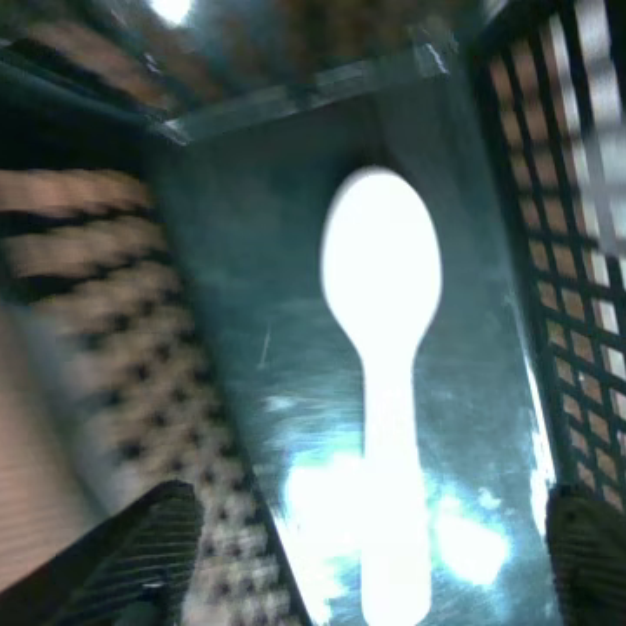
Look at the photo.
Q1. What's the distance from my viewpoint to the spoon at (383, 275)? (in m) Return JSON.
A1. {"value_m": 0.18}

